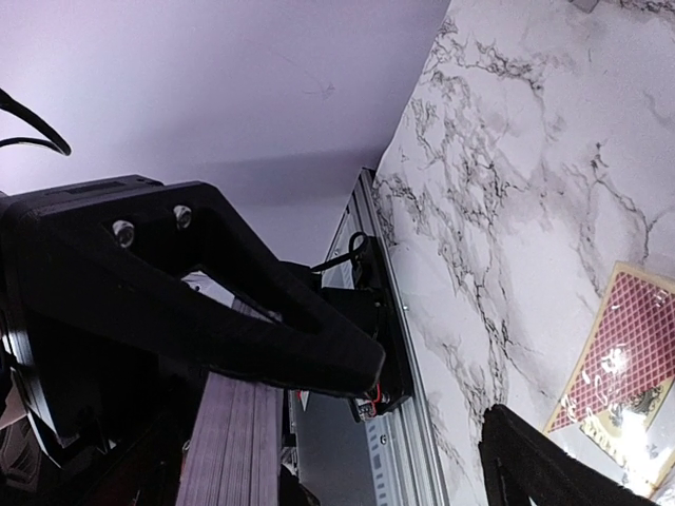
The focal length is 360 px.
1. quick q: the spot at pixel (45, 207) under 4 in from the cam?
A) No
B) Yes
B)
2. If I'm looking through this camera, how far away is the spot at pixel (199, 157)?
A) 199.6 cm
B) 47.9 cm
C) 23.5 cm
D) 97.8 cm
B)
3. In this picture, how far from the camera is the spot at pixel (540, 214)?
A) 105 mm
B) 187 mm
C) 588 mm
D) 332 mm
B)
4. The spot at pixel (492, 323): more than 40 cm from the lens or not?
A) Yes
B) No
B)
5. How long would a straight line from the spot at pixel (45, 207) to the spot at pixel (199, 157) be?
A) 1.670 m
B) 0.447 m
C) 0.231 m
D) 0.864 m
B)
